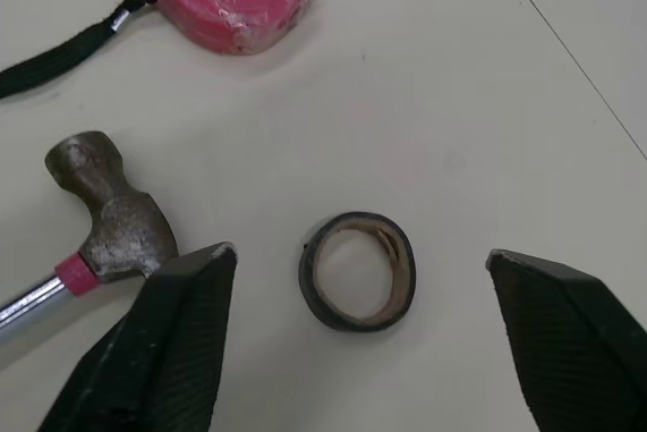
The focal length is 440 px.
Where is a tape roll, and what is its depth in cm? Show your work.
Pixel: (398, 271)
Edge pixels: (356, 211), (356, 331)
Size in pixels = 331 - 211 = 120 px
Actual size ≈ 4.2 cm
Distance = focal length * actual size / size in pixels = 440 * 4.2 / 120 = 15.4 cm
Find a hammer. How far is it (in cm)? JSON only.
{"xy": [104, 233], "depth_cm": 13.0}
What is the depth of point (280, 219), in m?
0.157
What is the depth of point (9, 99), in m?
0.142
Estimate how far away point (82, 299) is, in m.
0.135
